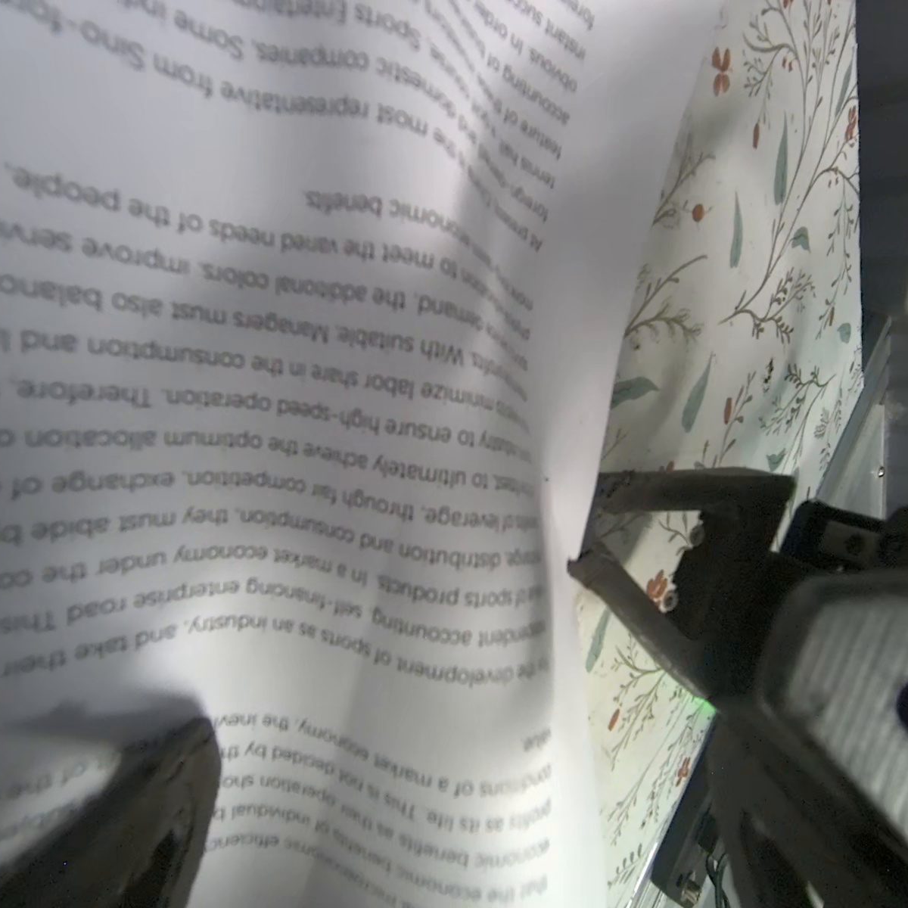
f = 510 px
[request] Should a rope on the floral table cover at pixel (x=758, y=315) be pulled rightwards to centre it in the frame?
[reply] no
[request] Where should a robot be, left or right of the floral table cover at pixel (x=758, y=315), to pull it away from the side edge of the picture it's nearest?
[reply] left
